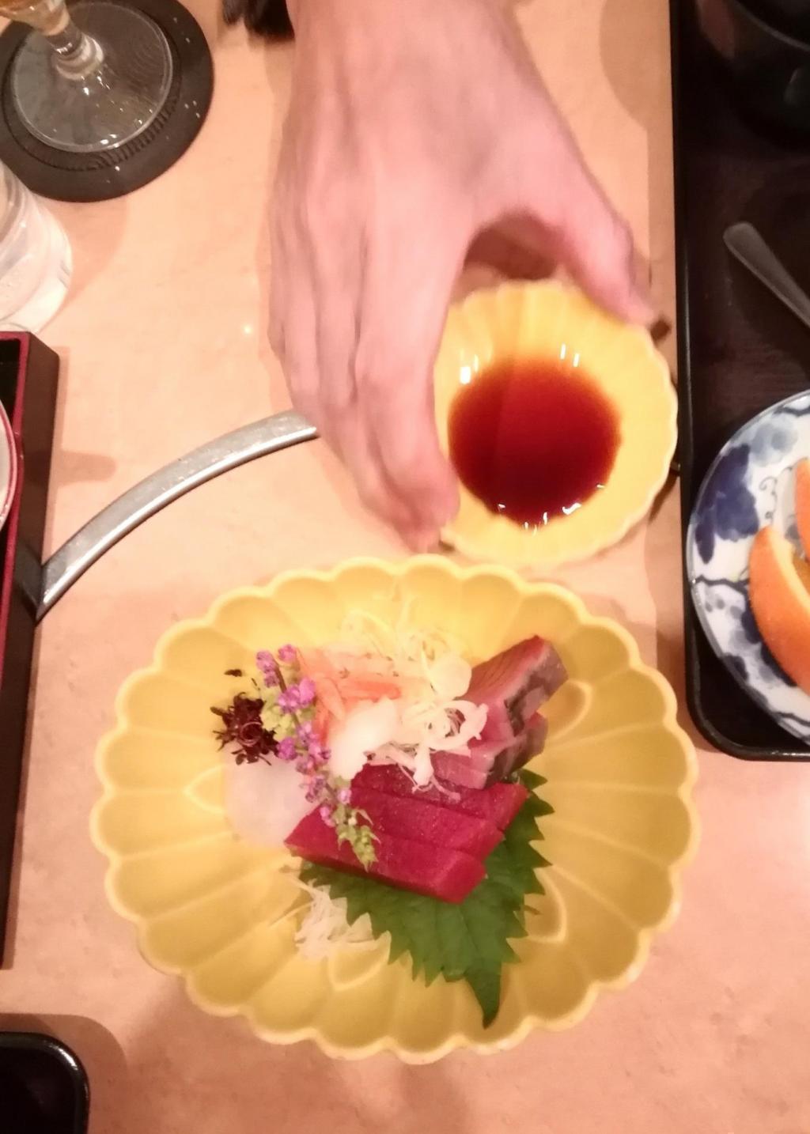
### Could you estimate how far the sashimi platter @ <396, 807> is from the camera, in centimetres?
48.7 cm

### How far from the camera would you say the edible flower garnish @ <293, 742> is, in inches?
18.8 in

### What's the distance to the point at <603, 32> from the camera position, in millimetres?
572 mm

